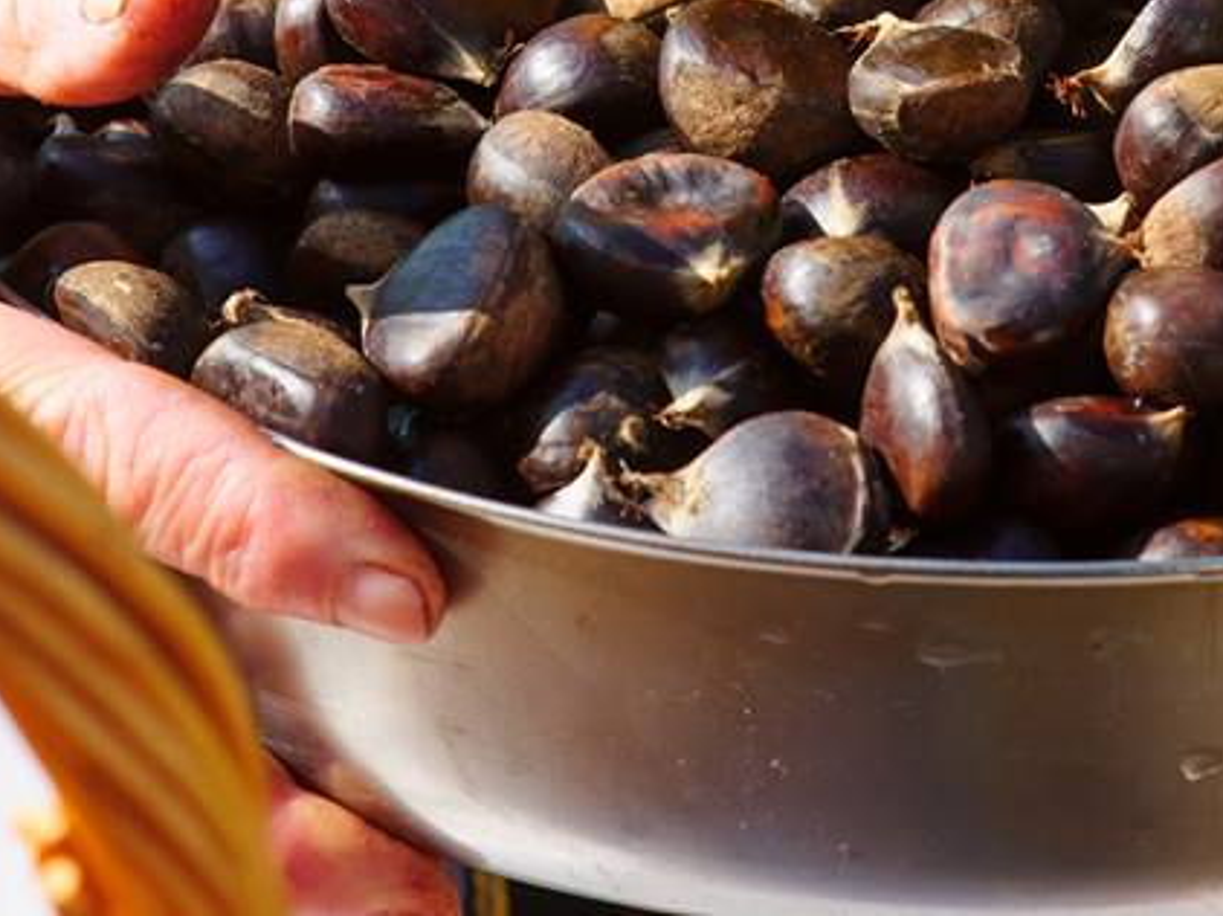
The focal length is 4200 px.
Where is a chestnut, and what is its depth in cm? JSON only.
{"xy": [775, 488], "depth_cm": 56.9}
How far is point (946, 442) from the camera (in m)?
0.574
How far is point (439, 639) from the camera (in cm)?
56.4
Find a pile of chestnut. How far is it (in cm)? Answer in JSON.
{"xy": [1053, 152], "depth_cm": 62.4}
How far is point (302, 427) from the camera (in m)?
0.579
